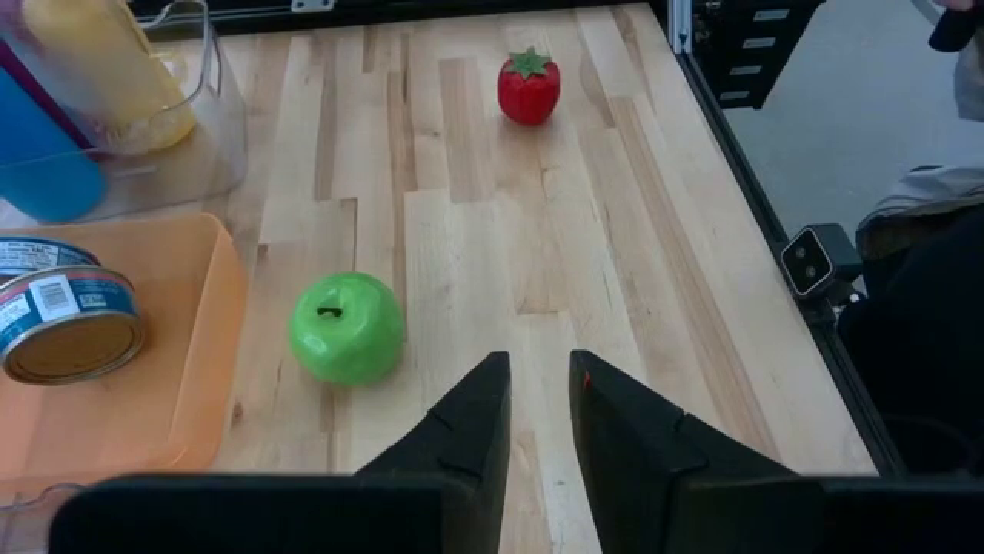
Find the depth of the green apple. Tell me briefly. Answer: That's 32.8 cm.
Find the depth of the orange tray. Tell me briefly. Answer: That's 36.3 cm.
Find the depth of the tin can at <69, 316>. Tell me briefly. Answer: That's 32.2 cm.
Find the depth of the red strawberry. Tell me briefly. Answer: That's 47.2 cm.
need width of the green apple
Tell me briefly. Answer: 7.4 cm, roughly.
Find the true width of the red strawberry. Tell me briefly. Answer: 5.8 cm or so.
